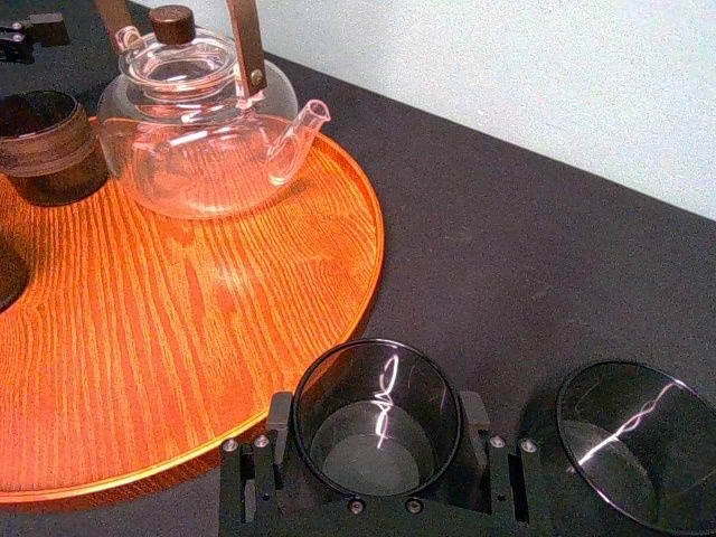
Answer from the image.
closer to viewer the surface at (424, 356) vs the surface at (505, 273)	surface at (424, 356)
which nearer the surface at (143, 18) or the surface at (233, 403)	surface at (233, 403)
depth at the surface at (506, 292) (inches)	11.0
